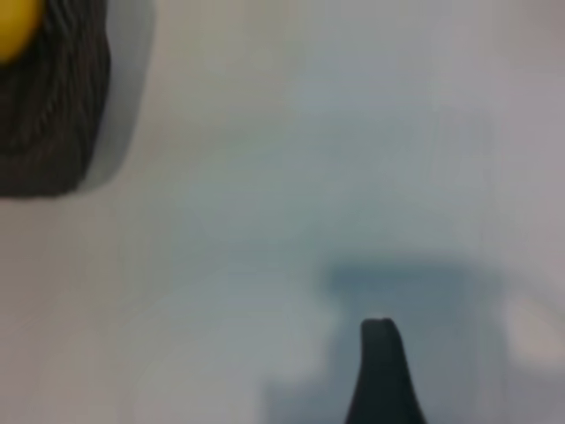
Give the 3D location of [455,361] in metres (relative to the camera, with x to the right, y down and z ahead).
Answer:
(0.114, 0.107, 0.307)

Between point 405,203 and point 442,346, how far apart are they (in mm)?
115

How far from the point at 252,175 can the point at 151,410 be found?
196 mm

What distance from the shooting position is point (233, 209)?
1.266ft

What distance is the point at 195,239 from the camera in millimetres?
376

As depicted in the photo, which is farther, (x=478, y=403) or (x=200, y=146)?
(x=200, y=146)

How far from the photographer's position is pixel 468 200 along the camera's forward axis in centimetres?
37.5

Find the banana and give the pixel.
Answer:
[13,26]

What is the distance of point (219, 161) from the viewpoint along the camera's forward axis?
399 mm

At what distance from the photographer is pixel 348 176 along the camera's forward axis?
389 millimetres

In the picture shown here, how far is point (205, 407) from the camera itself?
297 millimetres

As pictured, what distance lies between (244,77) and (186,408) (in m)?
0.279

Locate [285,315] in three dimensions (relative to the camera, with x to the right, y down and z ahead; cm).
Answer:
(0.0, 8.4, 33.6)

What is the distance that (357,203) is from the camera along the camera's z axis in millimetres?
379

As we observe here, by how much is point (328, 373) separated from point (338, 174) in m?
0.163

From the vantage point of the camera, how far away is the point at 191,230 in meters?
0.381

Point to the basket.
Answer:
(53,132)
